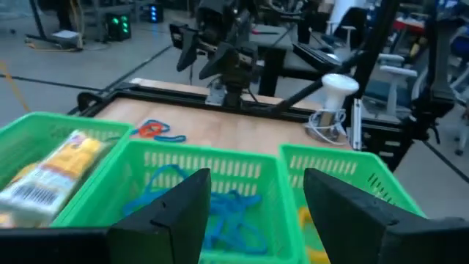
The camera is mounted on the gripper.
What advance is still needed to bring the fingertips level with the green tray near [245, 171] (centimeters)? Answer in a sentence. The gripper's remaining advance to be level with the green tray near [245, 171] is 11.8 cm.
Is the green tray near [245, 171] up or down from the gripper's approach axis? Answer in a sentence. In gripper coordinates, pointing straight at the green tray near [245, 171] requires the gripper to move down.
